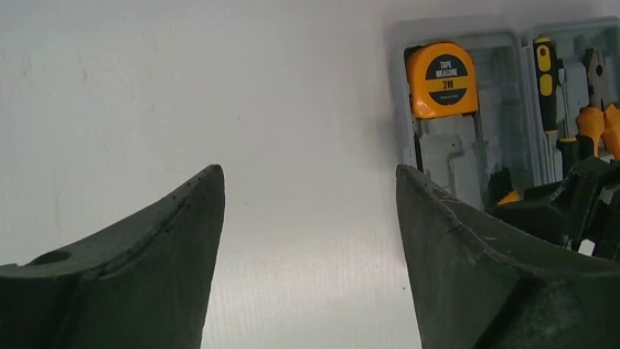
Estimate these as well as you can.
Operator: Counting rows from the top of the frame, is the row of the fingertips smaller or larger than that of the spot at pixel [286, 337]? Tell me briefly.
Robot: The row number is smaller for the fingertips.
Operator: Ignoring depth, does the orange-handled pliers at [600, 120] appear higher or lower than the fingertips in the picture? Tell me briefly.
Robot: The orange-handled pliers at [600, 120] is higher in the picture.
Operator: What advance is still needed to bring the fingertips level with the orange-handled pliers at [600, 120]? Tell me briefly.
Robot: That'd be 0.17m.
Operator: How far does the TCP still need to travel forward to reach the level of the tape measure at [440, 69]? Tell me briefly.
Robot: 0.17m more.
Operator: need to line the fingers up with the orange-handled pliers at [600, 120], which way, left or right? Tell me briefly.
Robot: I'm going with right.
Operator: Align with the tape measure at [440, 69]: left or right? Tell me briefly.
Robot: Right, judging by the image.
